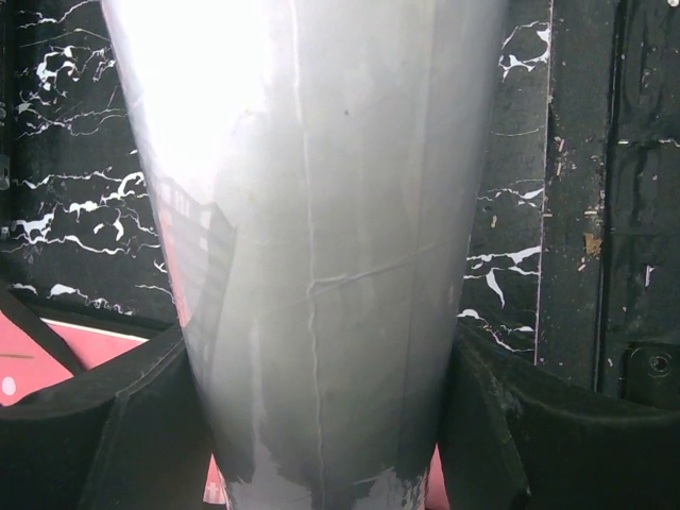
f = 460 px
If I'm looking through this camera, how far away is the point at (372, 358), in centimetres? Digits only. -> 8.0
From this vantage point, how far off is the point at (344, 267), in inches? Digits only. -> 2.7
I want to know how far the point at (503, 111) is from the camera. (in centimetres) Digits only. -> 27.6
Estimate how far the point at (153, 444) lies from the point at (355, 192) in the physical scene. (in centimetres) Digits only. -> 6.3
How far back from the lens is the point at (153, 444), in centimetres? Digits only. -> 8.7
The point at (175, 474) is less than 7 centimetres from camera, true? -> no
